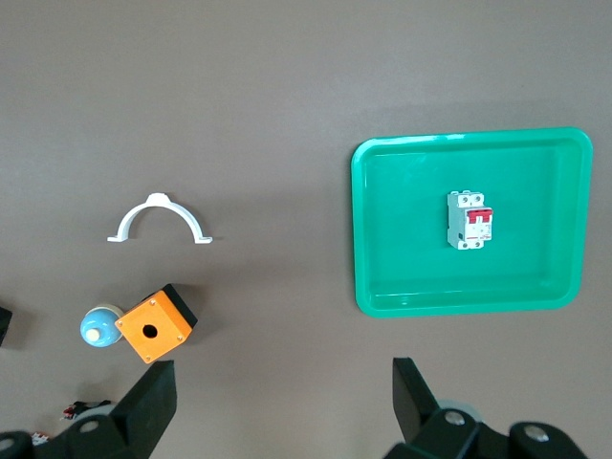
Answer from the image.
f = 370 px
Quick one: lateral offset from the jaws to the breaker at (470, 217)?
right: 226 millimetres
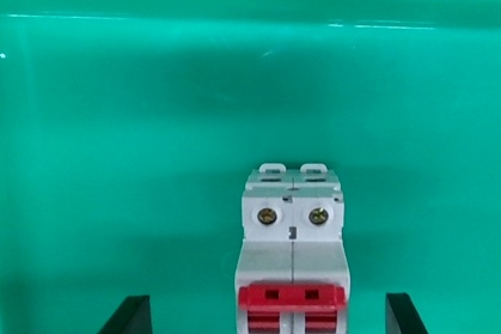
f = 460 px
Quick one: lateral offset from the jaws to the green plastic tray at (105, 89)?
left: 69 millimetres
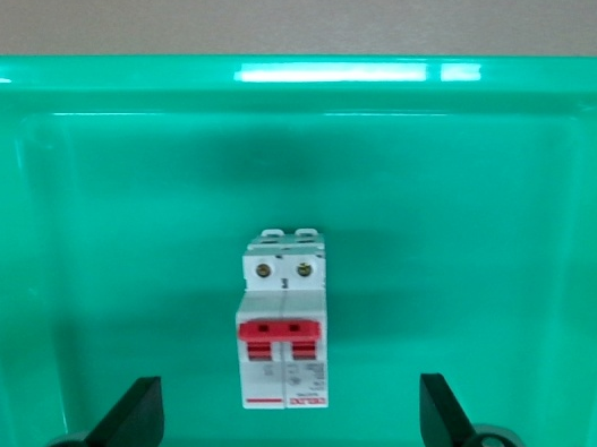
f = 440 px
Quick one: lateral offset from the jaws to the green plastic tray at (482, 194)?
right: 95 millimetres
